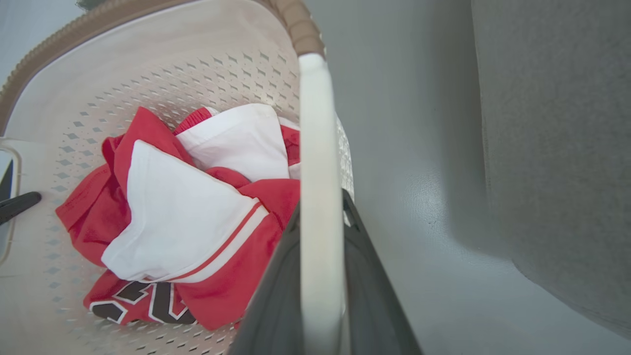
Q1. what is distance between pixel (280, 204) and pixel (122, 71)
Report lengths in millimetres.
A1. Around 149 millimetres, point to point.

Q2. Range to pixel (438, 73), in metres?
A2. The depth is 0.221 metres.

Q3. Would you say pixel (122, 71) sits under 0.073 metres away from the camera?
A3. No

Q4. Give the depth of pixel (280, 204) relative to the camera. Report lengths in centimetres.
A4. It's 19.4 centimetres away.

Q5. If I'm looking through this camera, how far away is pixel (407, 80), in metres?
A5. Somewhere near 0.230 metres.

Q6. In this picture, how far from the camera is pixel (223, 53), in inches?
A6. Close to 6.1 inches.

